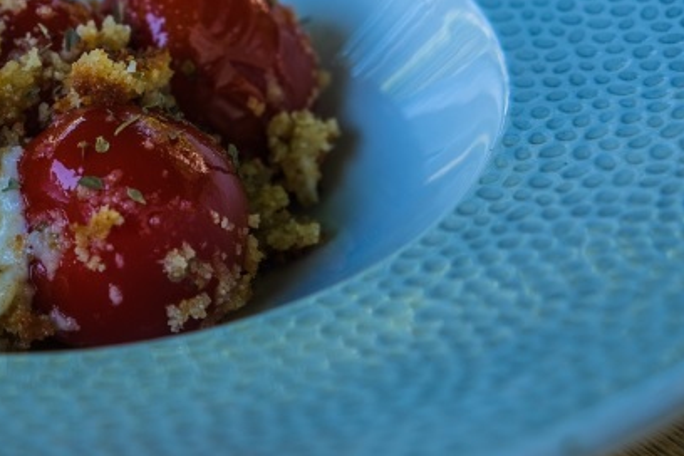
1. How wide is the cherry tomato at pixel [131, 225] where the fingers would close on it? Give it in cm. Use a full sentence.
The cherry tomato at pixel [131, 225] has a width of 3.0 cm.
